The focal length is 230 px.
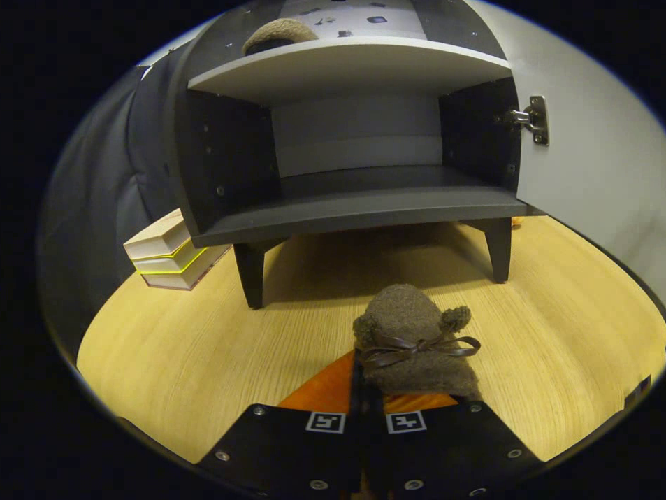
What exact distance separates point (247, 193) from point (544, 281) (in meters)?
0.431

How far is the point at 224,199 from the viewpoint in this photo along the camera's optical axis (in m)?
0.237

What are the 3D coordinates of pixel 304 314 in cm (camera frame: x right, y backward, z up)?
(-3.4, -24.7, -8.2)

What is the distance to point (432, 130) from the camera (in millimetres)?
354

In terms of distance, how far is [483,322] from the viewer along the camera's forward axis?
186 mm

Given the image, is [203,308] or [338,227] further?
[203,308]

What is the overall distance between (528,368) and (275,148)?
52.4 centimetres

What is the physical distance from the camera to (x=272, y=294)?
0.949 ft

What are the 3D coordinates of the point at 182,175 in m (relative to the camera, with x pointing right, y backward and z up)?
(-0.141, -0.164, 0.078)

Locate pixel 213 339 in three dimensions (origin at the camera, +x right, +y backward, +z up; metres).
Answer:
(-0.148, -0.229, -0.119)

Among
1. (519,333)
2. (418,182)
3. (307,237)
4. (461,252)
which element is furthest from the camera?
(307,237)

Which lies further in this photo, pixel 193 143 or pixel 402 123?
pixel 402 123

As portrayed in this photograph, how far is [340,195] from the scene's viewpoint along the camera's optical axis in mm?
232

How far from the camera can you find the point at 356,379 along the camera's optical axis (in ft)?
0.324

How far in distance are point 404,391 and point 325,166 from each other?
418 mm

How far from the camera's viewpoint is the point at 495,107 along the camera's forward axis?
162 mm

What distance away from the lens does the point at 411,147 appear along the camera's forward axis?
37.7cm

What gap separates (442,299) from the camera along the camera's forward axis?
0.750 ft

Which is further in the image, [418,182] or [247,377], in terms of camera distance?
[418,182]

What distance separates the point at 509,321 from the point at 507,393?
0.095 metres

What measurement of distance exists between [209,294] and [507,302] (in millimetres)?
405

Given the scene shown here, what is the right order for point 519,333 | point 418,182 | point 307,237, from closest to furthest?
1. point 519,333
2. point 418,182
3. point 307,237

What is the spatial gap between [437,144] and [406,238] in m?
0.233
